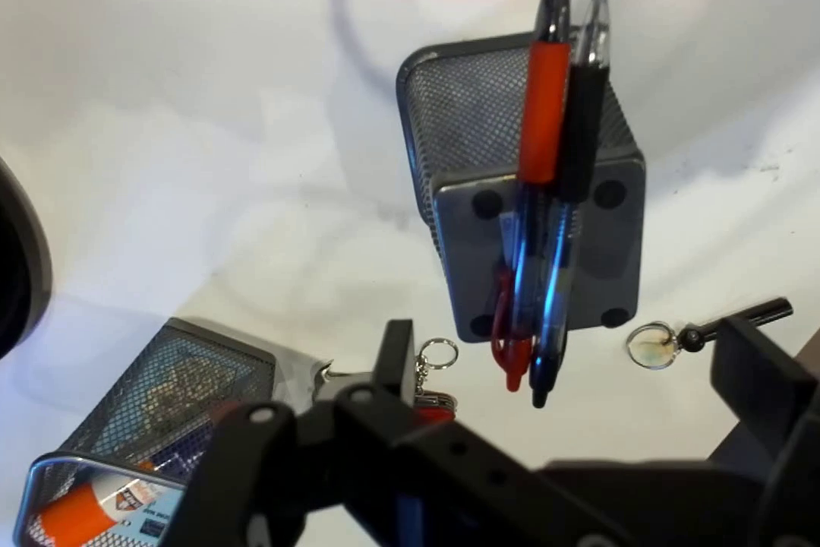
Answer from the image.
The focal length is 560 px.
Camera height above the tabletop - 26.3 cm
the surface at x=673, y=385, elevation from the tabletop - 0.0 cm
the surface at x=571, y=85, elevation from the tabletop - 11.7 cm
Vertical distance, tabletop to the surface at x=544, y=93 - 11.9 cm
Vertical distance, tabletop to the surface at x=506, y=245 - 11.0 cm
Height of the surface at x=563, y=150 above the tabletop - 11.9 cm
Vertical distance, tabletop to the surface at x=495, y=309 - 11.3 cm
